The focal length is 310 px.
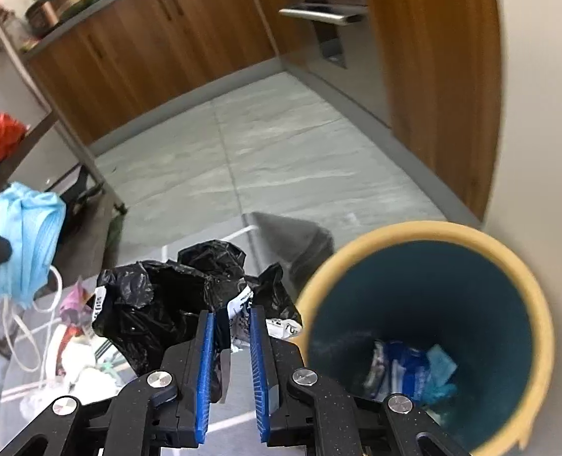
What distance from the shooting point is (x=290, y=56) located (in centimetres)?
130.2

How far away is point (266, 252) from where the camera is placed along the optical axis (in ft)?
1.317

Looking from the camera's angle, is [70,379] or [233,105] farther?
[233,105]

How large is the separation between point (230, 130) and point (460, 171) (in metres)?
0.946

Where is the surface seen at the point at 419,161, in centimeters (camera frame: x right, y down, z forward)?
(31.9, -15.1, 65.0)

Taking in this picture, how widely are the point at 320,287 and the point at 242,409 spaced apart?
0.466 ft

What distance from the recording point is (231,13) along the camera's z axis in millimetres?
1286

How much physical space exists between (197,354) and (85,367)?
358mm

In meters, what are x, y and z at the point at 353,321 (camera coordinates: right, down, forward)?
(0.095, 0.117, 0.375)

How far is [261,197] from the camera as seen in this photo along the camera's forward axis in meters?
0.856

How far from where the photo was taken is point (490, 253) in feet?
0.877

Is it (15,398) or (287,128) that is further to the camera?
(287,128)

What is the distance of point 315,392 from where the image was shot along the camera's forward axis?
0.236ft

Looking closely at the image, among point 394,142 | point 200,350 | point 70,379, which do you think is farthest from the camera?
point 394,142

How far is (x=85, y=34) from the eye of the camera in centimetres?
110.9

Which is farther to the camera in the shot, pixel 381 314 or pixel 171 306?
pixel 381 314

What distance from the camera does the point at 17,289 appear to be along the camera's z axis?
0.151 metres

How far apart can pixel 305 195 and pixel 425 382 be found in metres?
0.554

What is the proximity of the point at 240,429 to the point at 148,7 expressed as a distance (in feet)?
5.473

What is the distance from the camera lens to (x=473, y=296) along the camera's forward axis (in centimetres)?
31.1

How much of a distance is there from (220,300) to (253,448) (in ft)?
0.643

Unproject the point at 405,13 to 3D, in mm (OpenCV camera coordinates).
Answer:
(229, -364, 408)

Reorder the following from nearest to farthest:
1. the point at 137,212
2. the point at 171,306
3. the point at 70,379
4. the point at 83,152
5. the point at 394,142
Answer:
the point at 171,306
the point at 70,379
the point at 394,142
the point at 83,152
the point at 137,212
